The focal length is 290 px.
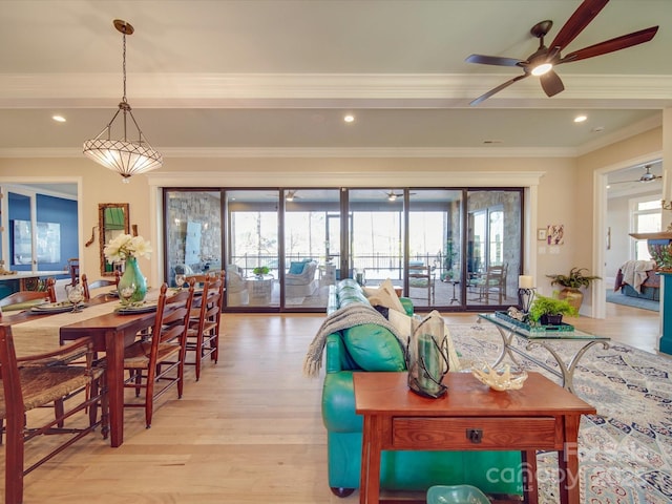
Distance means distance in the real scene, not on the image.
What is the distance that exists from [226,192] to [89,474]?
14.6ft

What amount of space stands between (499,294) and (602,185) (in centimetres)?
246

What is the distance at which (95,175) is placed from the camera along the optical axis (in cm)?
514

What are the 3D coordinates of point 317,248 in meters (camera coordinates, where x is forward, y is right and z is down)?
(5.61, -0.36, -0.07)

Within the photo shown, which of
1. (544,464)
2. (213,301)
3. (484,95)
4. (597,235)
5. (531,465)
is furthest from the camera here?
(597,235)

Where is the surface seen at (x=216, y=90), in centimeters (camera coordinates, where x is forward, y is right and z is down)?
(295, -121, -164)

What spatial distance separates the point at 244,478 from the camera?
160 cm

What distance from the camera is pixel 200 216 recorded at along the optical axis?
18.2 ft

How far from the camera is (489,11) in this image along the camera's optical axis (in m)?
2.14

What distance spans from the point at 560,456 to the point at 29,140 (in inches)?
287

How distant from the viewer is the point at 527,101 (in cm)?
304

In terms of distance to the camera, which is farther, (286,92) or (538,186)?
(538,186)

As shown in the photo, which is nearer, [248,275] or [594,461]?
[594,461]

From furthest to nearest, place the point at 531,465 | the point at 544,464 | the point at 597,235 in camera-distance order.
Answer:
1. the point at 597,235
2. the point at 544,464
3. the point at 531,465

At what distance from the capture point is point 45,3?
2064mm

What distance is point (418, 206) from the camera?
5496mm

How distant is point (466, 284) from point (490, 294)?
1.85 feet

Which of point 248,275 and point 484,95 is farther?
point 248,275

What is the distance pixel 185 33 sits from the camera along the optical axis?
234cm

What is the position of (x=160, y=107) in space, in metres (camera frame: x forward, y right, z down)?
(3.12, -1.90, -1.56)

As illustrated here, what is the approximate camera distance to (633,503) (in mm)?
1438

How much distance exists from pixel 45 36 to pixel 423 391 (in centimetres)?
375

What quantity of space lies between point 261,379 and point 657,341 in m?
4.58
